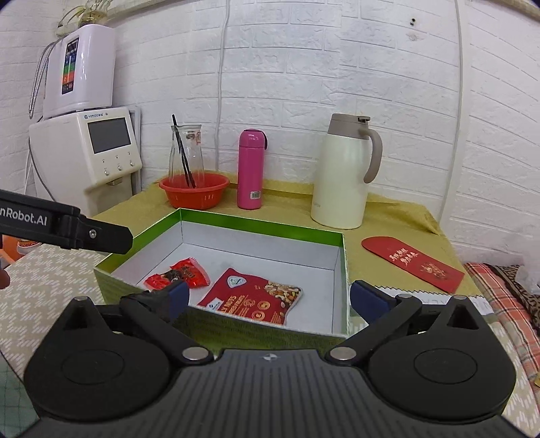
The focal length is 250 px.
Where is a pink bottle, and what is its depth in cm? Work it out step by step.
Location: (250, 168)
Opposite edges: (248, 210), (254, 129)
Span in pixels = √((254 - 248)² + (210 - 129)²) = 81 px
Actual span ≈ 20.4 cm
Depth = focal length × actual span / span in pixels = 250 × 20.4 / 81 = 63.0 cm
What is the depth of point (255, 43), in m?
0.57
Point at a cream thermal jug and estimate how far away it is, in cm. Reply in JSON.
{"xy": [344, 171], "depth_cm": 52.8}
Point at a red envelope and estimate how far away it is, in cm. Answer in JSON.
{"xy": [411, 263], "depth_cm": 42.7}
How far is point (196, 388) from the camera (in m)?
0.04
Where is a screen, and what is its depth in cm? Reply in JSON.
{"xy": [104, 148], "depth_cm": 59.5}
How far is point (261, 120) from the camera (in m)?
0.65
